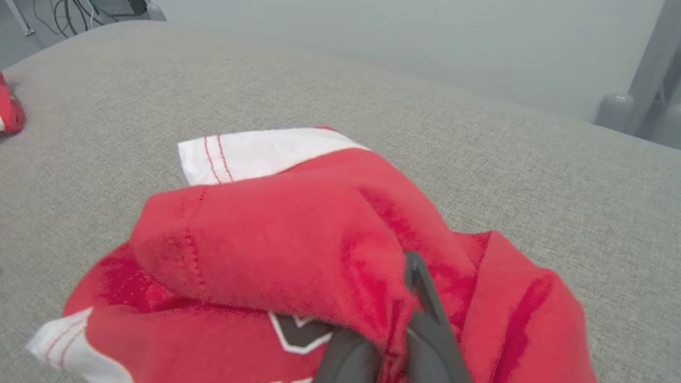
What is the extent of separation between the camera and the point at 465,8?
0.53 meters

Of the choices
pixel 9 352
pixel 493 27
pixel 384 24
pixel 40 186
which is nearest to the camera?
pixel 9 352

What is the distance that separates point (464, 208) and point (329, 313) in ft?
0.49

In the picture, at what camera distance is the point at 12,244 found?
0.26 m

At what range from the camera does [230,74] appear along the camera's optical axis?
378 millimetres

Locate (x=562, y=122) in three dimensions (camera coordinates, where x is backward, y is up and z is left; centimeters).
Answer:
(-27.2, 5.1, -16.2)

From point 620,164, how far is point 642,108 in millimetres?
341

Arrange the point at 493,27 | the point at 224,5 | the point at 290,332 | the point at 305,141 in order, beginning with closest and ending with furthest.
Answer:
1. the point at 290,332
2. the point at 305,141
3. the point at 493,27
4. the point at 224,5

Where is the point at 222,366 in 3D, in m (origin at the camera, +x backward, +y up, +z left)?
(-0.092, -0.042, 0.028)

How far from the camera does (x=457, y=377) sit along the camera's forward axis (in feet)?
0.20

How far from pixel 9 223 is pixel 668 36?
637 mm

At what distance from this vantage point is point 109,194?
27.0 centimetres

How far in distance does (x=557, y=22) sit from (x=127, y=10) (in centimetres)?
158.1

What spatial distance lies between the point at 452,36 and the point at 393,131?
1.201 feet

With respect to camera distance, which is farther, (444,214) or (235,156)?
(444,214)

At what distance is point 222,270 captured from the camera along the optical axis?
97 millimetres

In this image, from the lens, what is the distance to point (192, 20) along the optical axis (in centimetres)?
90.5

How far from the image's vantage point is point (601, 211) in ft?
0.65

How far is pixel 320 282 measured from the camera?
87 mm

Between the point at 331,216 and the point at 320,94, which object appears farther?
the point at 320,94

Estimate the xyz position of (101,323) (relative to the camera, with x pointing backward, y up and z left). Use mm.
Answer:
(-118, -39, 70)

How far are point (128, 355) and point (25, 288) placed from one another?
16.6 centimetres

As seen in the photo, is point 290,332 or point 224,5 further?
point 224,5
